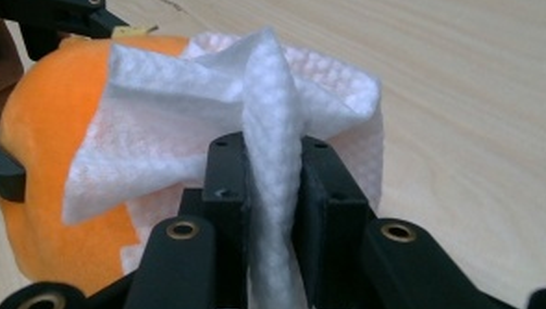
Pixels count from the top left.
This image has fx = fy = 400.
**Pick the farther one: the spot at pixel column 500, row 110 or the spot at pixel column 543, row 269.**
The spot at pixel column 500, row 110

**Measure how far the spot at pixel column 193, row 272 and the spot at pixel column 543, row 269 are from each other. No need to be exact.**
18 cm

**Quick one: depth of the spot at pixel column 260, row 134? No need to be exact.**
9 cm

